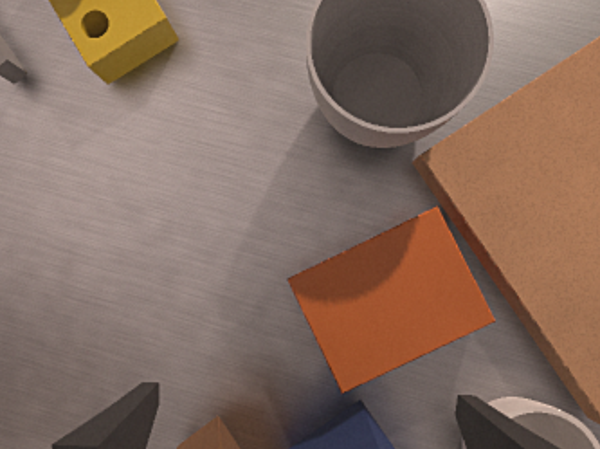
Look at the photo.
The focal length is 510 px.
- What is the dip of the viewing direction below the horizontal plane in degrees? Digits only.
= 85
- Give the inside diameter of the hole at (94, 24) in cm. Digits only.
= 1.6
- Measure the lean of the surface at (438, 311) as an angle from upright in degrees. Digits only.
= 90
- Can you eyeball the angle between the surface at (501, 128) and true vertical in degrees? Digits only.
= 90
